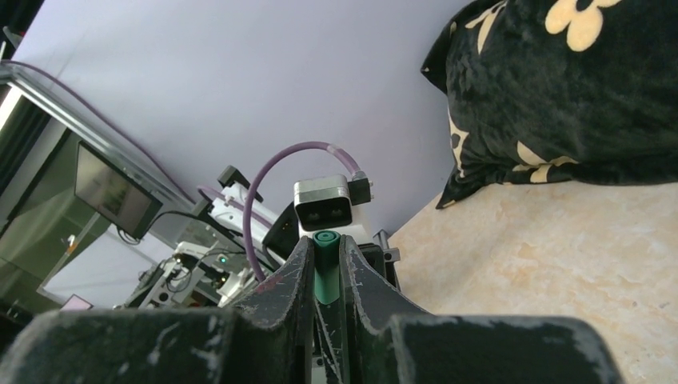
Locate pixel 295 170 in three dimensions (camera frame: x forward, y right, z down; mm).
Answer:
(872, -110, -61)

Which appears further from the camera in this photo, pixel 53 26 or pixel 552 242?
pixel 53 26

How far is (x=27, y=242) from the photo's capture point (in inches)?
136.22

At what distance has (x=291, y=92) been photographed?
0.791 m

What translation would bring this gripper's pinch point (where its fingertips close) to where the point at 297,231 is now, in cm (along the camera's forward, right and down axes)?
(20.1, -3.9, 1.7)

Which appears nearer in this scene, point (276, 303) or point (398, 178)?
point (276, 303)

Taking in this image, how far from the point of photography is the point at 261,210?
0.473m

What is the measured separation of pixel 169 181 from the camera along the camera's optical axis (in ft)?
2.857

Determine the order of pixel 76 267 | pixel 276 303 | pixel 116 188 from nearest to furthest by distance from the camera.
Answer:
pixel 276 303 → pixel 116 188 → pixel 76 267

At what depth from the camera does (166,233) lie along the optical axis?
240.4 cm

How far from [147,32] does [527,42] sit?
729 millimetres

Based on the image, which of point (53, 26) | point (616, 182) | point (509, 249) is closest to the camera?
point (616, 182)

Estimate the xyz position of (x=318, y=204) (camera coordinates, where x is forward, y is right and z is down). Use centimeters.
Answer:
(25.7, -1.5, 0.7)

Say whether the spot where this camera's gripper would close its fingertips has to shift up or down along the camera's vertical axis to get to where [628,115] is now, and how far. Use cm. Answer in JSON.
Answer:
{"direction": "up", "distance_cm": 11.9}

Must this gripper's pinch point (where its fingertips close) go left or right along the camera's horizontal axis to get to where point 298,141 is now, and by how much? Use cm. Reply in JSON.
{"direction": "left", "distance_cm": 9.5}

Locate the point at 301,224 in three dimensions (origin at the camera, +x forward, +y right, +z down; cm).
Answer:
(27.8, -3.1, 2.4)

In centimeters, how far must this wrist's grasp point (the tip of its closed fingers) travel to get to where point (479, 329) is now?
11.7

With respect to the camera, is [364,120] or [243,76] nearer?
[243,76]

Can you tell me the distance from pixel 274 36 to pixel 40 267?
4.221 meters

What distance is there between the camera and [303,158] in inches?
33.82

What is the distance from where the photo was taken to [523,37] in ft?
1.652

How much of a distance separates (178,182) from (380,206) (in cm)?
52.4

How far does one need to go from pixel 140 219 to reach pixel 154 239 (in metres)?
2.465

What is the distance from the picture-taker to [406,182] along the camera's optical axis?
0.896m

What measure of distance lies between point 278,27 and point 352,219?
605 mm

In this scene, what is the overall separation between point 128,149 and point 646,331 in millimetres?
995

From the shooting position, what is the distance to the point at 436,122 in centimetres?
83.2
